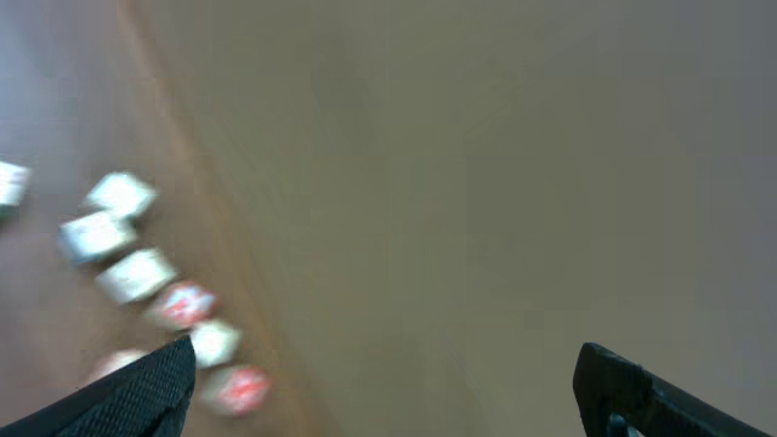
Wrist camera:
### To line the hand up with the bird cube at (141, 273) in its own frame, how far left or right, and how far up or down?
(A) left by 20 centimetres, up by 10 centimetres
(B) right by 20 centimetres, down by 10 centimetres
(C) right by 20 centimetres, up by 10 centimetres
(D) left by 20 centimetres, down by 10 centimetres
D

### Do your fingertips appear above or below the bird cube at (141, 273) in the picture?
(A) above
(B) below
B

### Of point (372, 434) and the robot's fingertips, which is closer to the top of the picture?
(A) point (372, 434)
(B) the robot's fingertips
B

